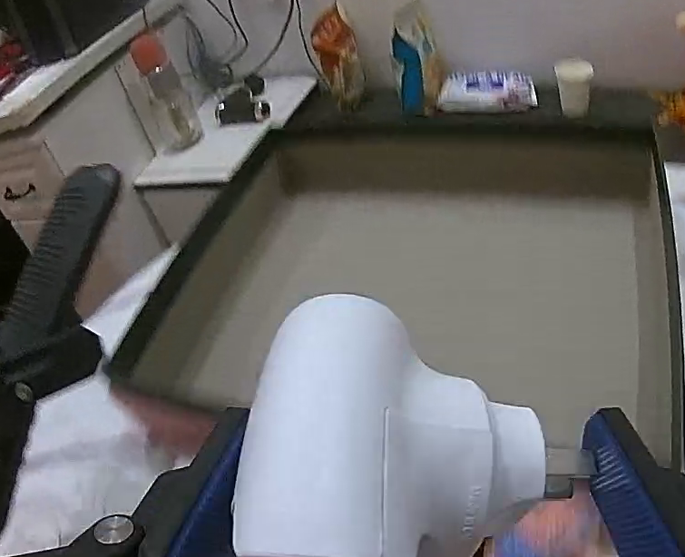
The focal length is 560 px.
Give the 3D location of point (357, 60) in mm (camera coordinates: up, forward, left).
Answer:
(469, 1145, -22)

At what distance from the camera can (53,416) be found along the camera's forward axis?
343mm

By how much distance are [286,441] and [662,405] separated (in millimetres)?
200

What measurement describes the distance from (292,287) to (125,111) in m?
0.939

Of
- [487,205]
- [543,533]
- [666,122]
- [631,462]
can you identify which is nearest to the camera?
[631,462]

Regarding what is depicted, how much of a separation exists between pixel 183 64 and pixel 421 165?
42.57 inches

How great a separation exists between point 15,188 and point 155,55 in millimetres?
406

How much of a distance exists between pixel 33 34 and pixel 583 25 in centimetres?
115.1

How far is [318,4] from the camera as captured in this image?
1137 mm

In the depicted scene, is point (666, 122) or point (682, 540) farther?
point (666, 122)

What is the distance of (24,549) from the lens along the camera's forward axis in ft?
0.901

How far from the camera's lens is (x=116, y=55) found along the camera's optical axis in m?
1.068

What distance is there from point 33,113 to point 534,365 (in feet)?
3.210

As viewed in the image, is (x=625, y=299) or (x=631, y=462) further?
(x=625, y=299)

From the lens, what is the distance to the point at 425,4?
3.462ft

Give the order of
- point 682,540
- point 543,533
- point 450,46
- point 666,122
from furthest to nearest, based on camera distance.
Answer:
point 450,46, point 666,122, point 543,533, point 682,540

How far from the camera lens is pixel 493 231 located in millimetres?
356

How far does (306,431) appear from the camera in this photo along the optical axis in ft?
0.263

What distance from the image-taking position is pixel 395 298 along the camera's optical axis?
33.8cm

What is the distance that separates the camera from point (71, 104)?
3.197ft

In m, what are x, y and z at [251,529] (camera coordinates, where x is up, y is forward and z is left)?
(-0.034, 0.071, 0.013)

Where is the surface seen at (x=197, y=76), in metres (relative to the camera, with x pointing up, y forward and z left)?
(0.500, 1.312, 0.375)

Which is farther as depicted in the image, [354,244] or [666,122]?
[666,122]
